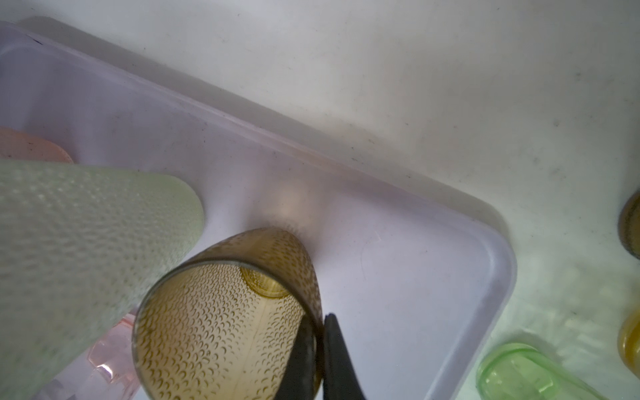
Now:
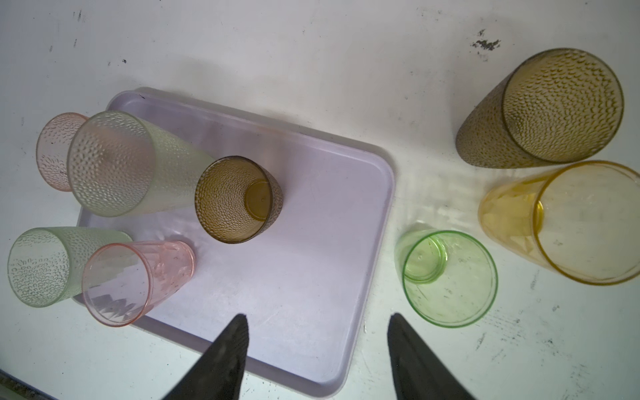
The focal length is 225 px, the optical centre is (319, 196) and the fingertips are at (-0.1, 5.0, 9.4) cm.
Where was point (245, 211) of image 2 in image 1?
[244, 285]
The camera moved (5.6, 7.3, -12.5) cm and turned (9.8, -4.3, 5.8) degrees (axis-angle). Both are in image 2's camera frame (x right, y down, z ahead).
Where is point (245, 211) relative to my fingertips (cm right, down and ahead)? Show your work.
Match in image 1: (244, 285)
Lens distortion: small
With the camera's turn undone = (244, 285) rotated by (-9.8, 4.3, -5.8) degrees = (268, 338)
Parallax in y = 338 - 211 = 127 px
Pixels from centre = 338 - 196 = 142 px
Depth = (focal length * move down - pixels from centre * move ahead) / parallax = (225 * 7.3 - 142 * (-12.5)) / 127 = (1642.5 - (-1775)) / 127 = 3417.5 / 127 = 26.9 cm
Right of the camera = (x - centre x) * depth / focal length = (245 - 319) * 26.9 / 225 = -8.8 cm
Down from the camera = (y - centre y) * depth / focal length = (211 - 196) * 26.9 / 225 = 1.8 cm
From the fingertips = (right, down, depth) - fingertips = (-8.8, 1.8, 26.9) - (-0.1, 5.0, 9.4) = (-8.7, -3.2, 17.5) cm
Would closing now pinch that exact spot? no
